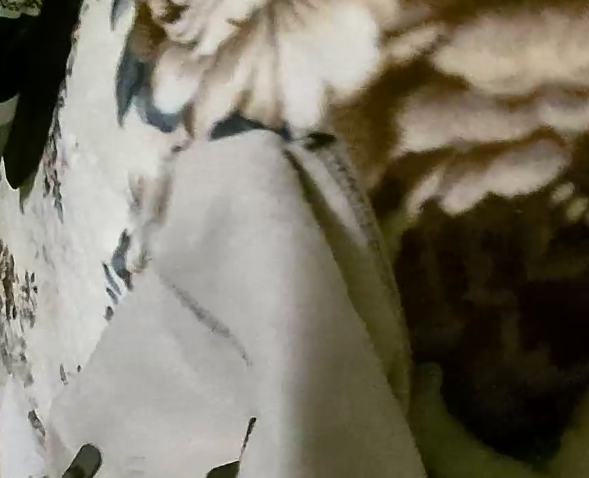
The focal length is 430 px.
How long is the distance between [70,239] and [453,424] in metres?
0.323

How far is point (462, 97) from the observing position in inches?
3.80

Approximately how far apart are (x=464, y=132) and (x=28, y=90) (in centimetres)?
39.9

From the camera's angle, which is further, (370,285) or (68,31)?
(68,31)

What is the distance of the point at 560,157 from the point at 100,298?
0.944 feet

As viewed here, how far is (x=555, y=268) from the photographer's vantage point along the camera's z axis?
0.273 ft

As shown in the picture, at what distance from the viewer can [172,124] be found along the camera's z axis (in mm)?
187

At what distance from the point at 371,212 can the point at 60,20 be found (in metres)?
0.345

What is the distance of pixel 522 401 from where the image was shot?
0.089 metres

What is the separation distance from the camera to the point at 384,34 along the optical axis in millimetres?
109

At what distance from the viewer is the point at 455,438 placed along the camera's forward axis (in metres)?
0.103

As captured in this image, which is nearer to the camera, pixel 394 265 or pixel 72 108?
pixel 394 265

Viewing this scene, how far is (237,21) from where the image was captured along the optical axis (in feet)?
0.492

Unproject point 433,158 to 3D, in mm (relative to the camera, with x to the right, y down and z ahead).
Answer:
(35, -22, 105)

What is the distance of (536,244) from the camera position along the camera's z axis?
0.087 meters

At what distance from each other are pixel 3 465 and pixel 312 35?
36.11 inches

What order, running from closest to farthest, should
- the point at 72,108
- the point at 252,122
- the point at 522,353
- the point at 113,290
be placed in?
the point at 522,353
the point at 252,122
the point at 113,290
the point at 72,108

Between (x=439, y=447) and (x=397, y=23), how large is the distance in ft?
0.397

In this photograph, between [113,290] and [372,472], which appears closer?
[372,472]

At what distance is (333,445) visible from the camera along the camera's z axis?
0.068 m

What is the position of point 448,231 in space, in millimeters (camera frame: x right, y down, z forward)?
(39, -3, 103)

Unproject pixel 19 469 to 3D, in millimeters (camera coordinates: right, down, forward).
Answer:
(-554, 423, 617)

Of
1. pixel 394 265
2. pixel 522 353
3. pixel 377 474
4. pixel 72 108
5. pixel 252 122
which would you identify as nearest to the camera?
pixel 377 474
